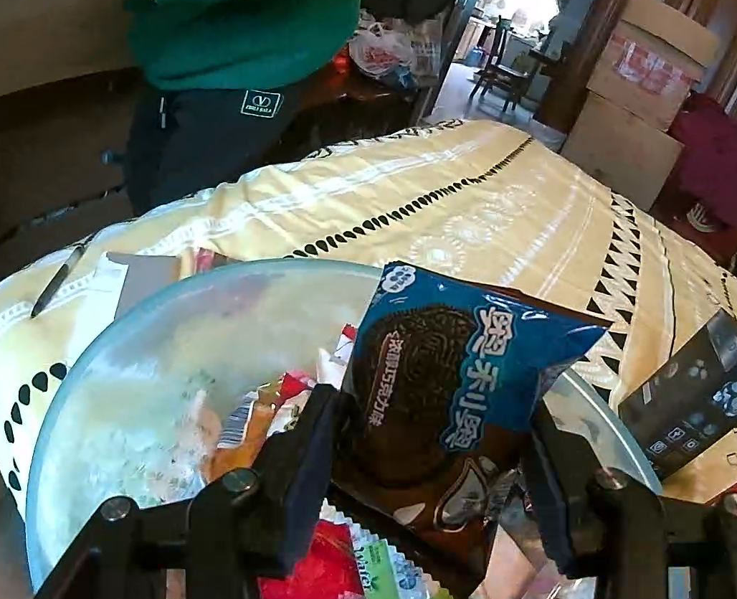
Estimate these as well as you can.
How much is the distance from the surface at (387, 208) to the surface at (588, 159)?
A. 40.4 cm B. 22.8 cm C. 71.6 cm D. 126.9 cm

D

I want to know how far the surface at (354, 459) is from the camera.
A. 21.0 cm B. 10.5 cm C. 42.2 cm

B

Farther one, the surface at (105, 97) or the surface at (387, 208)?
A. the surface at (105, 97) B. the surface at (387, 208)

A

